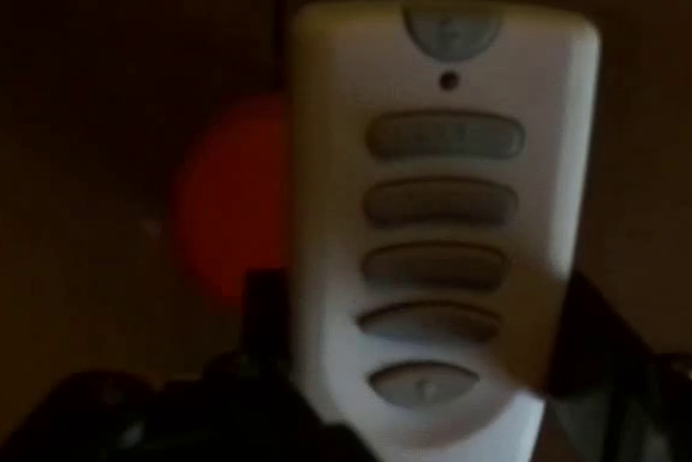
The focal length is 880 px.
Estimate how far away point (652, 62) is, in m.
0.233
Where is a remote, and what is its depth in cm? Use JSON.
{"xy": [444, 205], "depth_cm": 13.6}
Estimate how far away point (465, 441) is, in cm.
15.4
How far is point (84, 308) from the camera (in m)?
0.261
